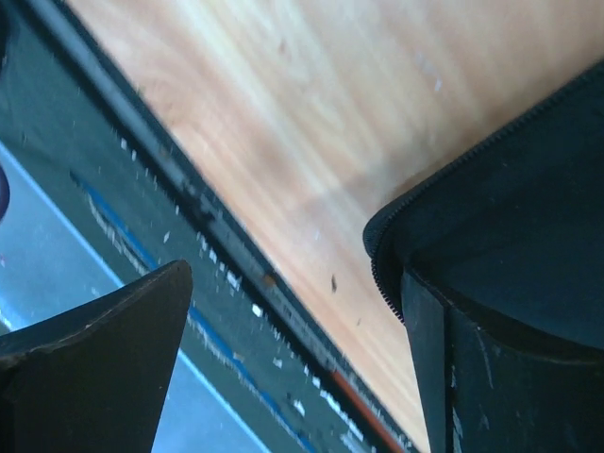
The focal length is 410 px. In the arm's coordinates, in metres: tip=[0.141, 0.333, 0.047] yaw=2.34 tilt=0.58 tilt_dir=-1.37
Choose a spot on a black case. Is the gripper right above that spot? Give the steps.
Black case: at (540, 252)
Spot straight below the gripper: (335, 227)
Error right in the image ≈ 0.075 m
Error up in the image ≈ 0.017 m (measured in the arm's xy plane; from this camera angle, the point appears below the landing spot)
Image right, in the arm's axes = (cos(yaw), sin(yaw)) = (cos(2.34), sin(2.34)) = (-0.696, 0.718)
Image up, in the arm's axes = (-sin(yaw), cos(yaw)) = (-0.718, -0.696)
Move = error right × image right + error up × image up = 0.075 × (-0.696, 0.718) + 0.017 × (-0.718, -0.696) = (-0.064, 0.042) m
Target = tip + move = (0.141, 0.333) + (-0.064, 0.042) = (0.077, 0.375) m
Distance to move = √((-0.064)² + 0.042²) = 0.077 m
Lined up (within 0.02 m)? 0.077 ≥ 0.02, so no
